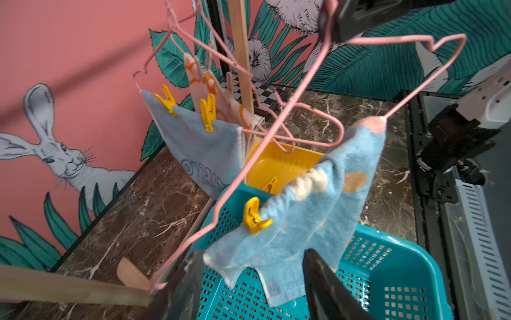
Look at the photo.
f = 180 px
To grasp the blue towel at (x=314, y=211), the jaws have to slide right.
Taken left-right from the claw, the yellow clothespin at (x=252, y=221) is located 0.2 centimeters right.
The forward offset of the blue towel at (x=314, y=211) from the gripper's fingertips along the approach axis is 9.5 centimeters.
